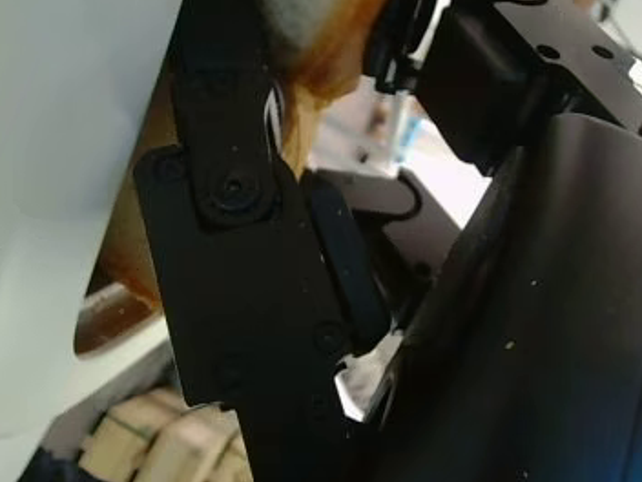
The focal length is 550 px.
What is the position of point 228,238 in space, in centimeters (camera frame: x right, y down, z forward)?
(-1.3, 0.0, 7.8)

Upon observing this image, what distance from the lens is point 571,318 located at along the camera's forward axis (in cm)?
5.7

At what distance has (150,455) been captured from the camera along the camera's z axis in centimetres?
170.9

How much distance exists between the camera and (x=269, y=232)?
0.078 meters

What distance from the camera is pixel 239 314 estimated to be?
0.075m

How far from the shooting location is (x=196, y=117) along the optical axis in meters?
0.083

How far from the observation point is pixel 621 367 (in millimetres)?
55

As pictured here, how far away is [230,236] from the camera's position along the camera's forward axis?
0.255 feet

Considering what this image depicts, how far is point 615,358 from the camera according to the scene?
55mm

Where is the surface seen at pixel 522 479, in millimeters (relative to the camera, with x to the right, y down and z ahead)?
(20, 23, 51)

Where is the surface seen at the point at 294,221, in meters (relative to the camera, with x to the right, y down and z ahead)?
(-0.004, -0.003, 0.078)

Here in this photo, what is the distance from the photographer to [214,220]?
7.8 cm
